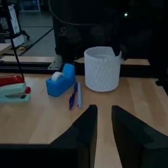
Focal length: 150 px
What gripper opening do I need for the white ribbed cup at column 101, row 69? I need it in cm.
11.5 centimeters
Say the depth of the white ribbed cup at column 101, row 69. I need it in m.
0.458 meters
